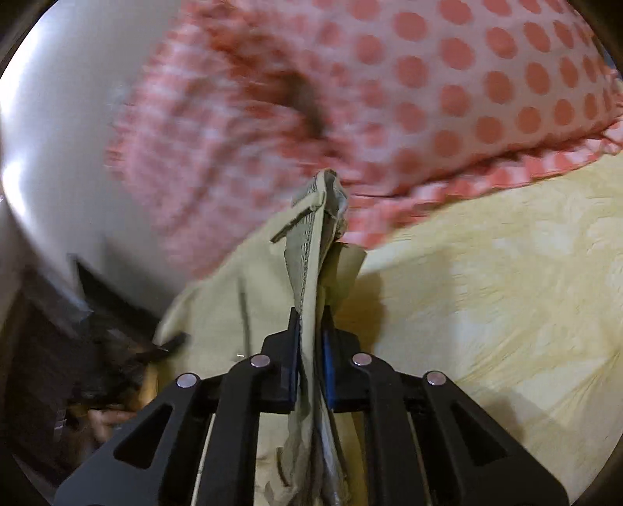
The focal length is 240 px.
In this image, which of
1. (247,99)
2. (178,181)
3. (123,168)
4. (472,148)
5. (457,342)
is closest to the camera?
(457,342)

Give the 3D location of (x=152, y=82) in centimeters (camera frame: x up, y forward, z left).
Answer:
(30.4, 26.9, 27.4)

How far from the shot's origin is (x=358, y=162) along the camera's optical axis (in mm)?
256

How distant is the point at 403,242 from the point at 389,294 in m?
0.053

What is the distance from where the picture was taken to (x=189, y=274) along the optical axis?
0.499 m

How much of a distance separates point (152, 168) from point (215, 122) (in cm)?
18.1

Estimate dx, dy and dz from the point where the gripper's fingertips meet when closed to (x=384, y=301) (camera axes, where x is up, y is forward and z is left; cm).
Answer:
(-0.1, 5.6, -6.0)

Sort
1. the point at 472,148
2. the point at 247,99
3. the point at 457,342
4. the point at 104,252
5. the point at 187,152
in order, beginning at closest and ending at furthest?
the point at 457,342
the point at 472,148
the point at 247,99
the point at 187,152
the point at 104,252

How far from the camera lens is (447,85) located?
13.4 cm

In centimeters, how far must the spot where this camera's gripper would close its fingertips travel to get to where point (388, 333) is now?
7.2

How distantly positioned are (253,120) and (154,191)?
25.8cm

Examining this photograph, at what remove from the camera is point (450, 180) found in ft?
0.659

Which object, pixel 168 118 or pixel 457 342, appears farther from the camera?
pixel 168 118

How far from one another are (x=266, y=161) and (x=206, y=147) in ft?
0.314

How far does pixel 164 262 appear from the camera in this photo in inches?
30.92

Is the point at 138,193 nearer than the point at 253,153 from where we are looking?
No

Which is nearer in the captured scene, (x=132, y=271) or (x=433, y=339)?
(x=433, y=339)

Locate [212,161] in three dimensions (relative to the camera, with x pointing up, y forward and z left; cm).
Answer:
(13.5, 30.8, 14.0)

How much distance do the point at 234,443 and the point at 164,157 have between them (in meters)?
0.426

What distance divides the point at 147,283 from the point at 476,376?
119.4 centimetres

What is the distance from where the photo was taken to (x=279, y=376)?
7.4 cm

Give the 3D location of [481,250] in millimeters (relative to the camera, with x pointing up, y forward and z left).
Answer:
(4, 146, -129)

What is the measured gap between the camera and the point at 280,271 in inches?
7.83

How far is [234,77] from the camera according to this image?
0.248 meters

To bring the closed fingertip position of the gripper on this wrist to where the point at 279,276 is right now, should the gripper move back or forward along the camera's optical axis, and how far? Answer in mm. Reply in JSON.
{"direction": "forward", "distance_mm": 69}

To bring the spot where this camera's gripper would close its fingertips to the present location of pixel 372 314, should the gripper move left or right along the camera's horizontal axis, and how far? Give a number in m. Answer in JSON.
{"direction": "right", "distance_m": 0.051}

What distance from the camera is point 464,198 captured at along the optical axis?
0.185 m
